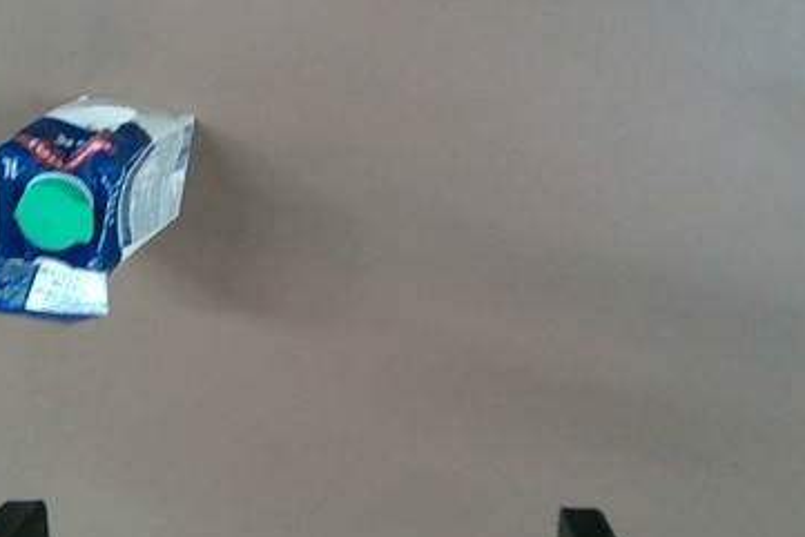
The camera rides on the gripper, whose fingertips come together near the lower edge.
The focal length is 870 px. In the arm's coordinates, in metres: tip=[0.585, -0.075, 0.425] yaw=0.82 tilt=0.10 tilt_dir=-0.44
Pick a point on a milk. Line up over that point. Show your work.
Milk: pixel (74, 212)
Where the gripper would land: (325, 171)
Error right in the image ≈ -0.110 m
Error up in the image ≈ 0.015 m (as if seen from straight overhead; perspective puts the point's pixel below the landing spot)
Image right, in the arm's axes = (cos(yaw), sin(yaw)) = (cos(0.82), sin(0.82)) = (0.682, 0.731)
Image up, in the arm's axes = (-sin(yaw), cos(yaw)) = (-0.731, 0.682)
Move = error right × image right + error up × image up = -0.110 × (0.682, 0.731) + 0.015 × (-0.731, 0.682) = (-0.086, -0.070) m
New position = tip + move = (0.585, -0.075) + (-0.086, -0.070) = (0.499, -0.145) m
Distance to move = √((-0.086)² + (-0.070)²) = 0.111 m
Lined up before moving (within 0.02 m)? 0.111 ≥ 0.02, so no
